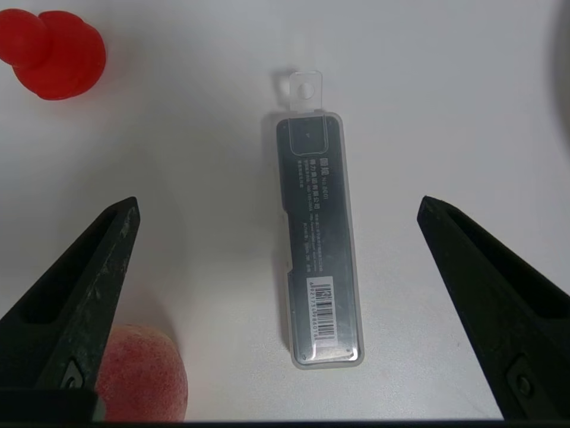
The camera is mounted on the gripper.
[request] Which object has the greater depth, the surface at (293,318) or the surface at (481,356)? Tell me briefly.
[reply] That's the surface at (293,318).
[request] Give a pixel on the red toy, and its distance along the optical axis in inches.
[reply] (46,53), 7.0 inches
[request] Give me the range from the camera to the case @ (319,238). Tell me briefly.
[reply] 7.9 inches from the camera.
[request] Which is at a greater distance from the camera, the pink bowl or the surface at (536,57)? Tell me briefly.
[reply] I don't see a pink bowl.
